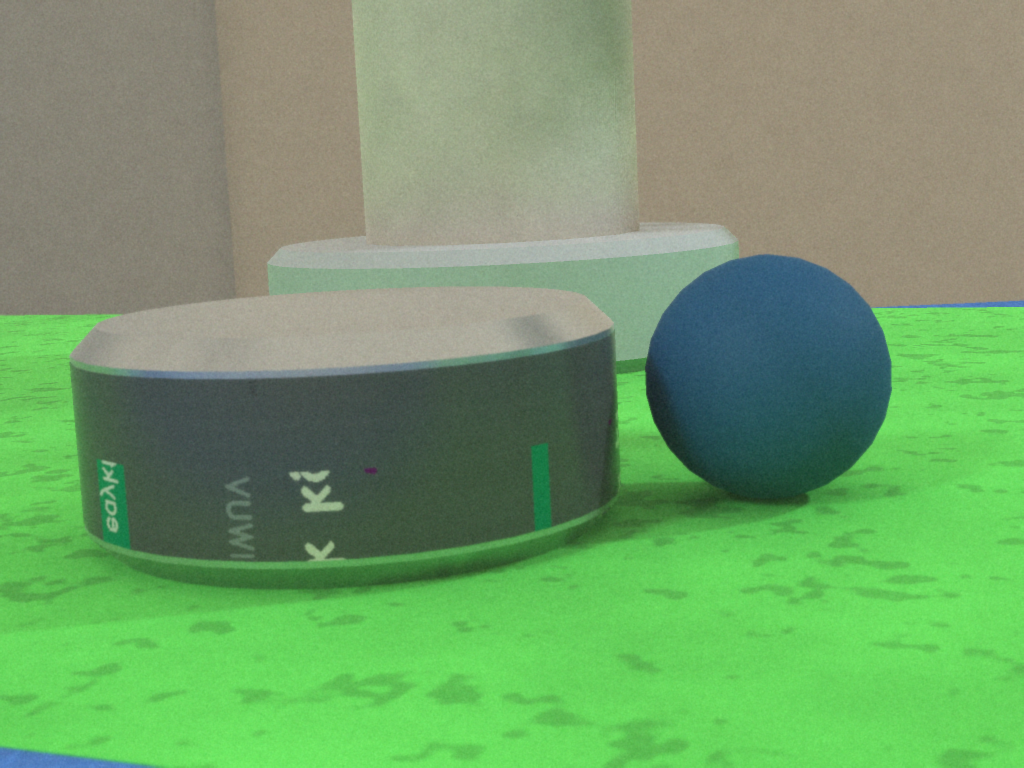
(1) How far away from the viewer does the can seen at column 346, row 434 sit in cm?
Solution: The estimated depth of the can seen at column 346, row 434 from the camera is 20.7 centimetres.
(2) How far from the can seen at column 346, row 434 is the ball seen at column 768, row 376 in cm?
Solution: The segment joining the ball seen at column 768, row 376 and the can seen at column 346, row 434 has a length of 6.8 centimetres.
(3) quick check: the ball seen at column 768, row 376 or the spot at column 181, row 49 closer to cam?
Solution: In this photo, of the ball seen at column 768, row 376 and the spot at column 181, row 49, the one closer to the camera is the ball seen at column 768, row 376.
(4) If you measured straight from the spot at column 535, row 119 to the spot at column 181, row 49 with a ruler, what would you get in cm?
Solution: The spot at column 535, row 119 and the spot at column 181, row 49 are 425.4 centimetres apart.
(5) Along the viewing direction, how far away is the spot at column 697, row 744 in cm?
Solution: The picture puts the spot at column 697, row 744 at a depth of 15.1 centimetres.
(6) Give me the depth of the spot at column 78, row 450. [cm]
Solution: The estimated depth of the spot at column 78, row 450 from the camera is 23.6 centimetres.
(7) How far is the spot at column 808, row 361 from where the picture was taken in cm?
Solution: Looking through the camera, the spot at column 808, row 361 is about 23.6 centimetres away.
